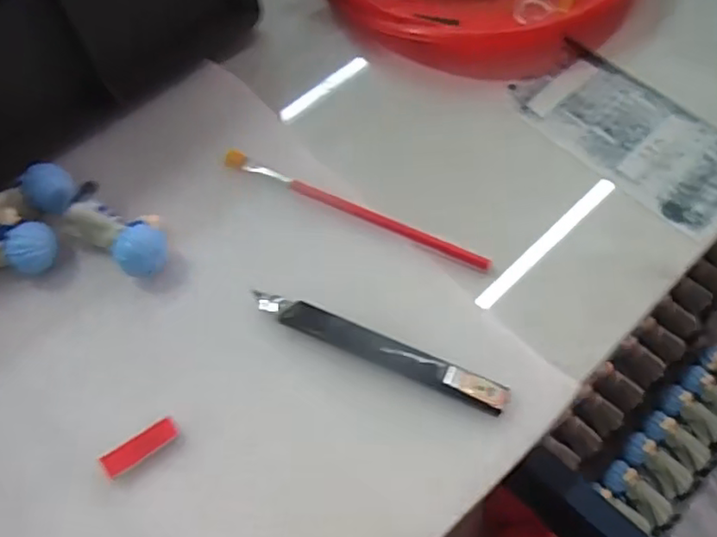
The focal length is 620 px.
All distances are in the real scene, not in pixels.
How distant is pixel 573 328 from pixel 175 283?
0.702ft

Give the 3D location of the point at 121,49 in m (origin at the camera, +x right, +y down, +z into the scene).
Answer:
(-0.141, -0.130, 0.368)

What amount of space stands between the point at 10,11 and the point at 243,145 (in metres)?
0.136

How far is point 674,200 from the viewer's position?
0.364 meters

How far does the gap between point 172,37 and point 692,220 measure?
1.098 ft

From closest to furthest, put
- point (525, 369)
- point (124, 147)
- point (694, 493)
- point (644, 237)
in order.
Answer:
point (525, 369), point (644, 237), point (124, 147), point (694, 493)

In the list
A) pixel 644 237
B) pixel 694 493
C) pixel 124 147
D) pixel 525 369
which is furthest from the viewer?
pixel 694 493

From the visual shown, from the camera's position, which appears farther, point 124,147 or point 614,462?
point 614,462

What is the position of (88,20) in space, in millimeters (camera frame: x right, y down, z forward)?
(-149, -137, 341)

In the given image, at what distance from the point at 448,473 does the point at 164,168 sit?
9.39 inches

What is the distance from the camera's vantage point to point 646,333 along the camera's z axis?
0.558 meters

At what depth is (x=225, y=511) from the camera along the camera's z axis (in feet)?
0.939

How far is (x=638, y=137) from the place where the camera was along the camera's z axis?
386 mm

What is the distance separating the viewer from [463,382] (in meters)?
0.300

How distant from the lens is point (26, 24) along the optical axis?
32.5cm

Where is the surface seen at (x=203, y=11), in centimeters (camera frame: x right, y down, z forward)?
(-10.0, -16.6, 39.8)

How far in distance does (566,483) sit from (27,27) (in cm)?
44.0

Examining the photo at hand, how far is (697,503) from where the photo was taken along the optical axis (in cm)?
50.2

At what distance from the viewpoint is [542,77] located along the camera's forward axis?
0.411 meters

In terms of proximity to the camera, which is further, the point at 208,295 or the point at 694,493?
the point at 694,493

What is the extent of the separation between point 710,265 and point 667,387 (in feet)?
0.438

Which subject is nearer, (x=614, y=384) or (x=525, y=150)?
(x=525, y=150)

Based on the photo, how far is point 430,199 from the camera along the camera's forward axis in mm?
371
